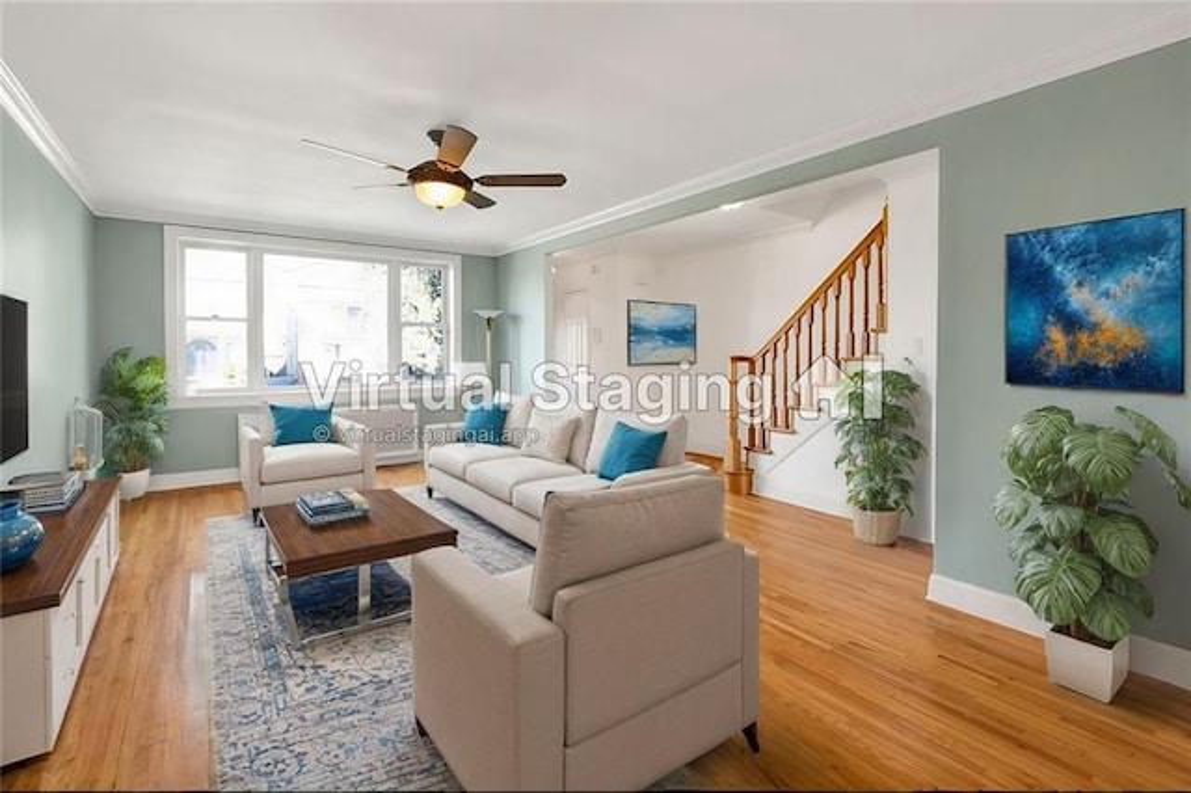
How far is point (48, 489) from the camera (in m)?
2.709
